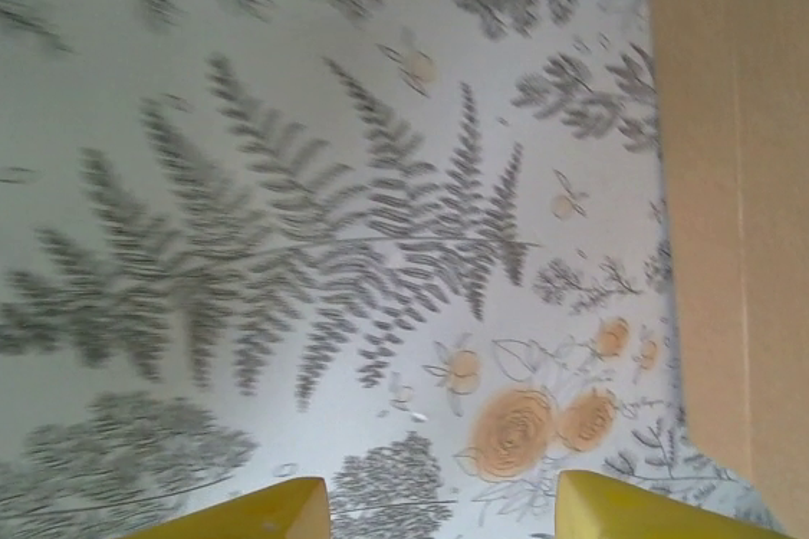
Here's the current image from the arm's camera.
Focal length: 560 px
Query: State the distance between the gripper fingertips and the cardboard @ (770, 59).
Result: about 161 mm
